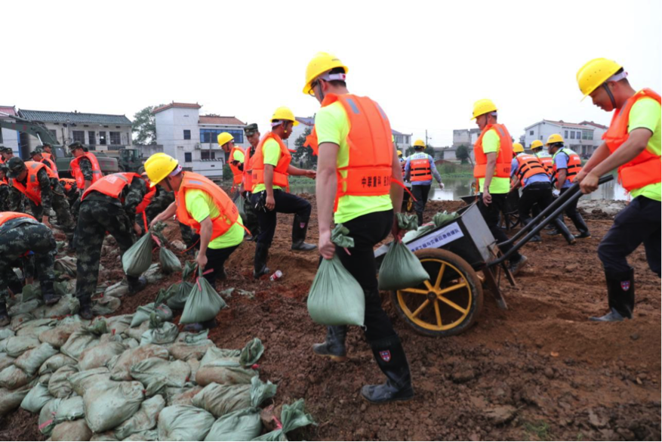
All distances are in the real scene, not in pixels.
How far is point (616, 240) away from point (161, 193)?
5.82 meters

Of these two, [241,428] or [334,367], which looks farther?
[334,367]

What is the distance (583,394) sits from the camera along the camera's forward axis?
2271mm

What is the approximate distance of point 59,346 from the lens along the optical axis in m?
3.78

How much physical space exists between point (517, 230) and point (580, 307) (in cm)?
482

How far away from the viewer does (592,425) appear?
201 cm

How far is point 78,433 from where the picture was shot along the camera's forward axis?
2674 millimetres

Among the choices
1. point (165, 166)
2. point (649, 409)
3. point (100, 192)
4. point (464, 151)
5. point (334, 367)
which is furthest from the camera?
point (464, 151)

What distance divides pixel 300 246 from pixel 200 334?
233cm

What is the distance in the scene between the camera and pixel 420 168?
8250 millimetres

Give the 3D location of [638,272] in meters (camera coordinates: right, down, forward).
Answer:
(3.37, 0.56, 4.63)

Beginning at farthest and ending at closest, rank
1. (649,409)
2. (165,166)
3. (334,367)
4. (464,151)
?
1. (464,151)
2. (165,166)
3. (334,367)
4. (649,409)

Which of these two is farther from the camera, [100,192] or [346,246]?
[100,192]

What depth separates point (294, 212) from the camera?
530 centimetres

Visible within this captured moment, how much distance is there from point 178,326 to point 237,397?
4.85 ft

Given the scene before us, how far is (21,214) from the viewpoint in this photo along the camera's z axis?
4.69 metres

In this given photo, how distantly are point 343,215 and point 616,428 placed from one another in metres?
1.63

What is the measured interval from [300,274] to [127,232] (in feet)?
6.53

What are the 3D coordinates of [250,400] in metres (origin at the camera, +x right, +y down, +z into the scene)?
(-0.48, 1.07, 2.52)

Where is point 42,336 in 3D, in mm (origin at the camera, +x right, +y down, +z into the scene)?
(-2645, 1059, 3871)

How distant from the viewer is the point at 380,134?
7.50ft

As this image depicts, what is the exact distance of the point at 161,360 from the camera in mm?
3135
